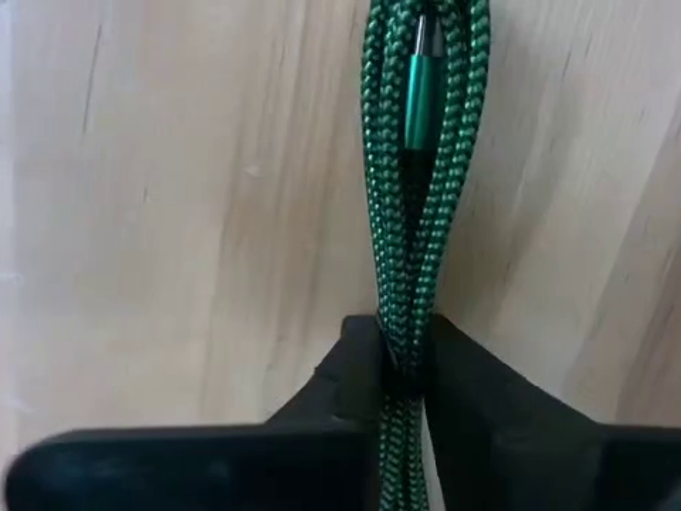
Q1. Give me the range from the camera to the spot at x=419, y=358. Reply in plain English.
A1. Its depth is about 0.09m.

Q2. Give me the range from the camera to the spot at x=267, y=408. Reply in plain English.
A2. Its depth is about 0.11m.

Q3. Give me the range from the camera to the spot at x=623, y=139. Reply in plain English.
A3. Its depth is about 0.09m.

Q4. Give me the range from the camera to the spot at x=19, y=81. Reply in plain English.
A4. Its depth is about 0.09m.

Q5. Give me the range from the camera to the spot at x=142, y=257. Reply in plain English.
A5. Its depth is about 0.10m.

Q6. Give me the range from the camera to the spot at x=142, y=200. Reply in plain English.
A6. Its depth is about 0.10m.

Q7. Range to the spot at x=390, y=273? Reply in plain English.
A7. Roughly 0.09m.

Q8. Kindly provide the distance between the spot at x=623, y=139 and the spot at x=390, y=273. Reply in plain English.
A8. Somewhere around 0.05m.

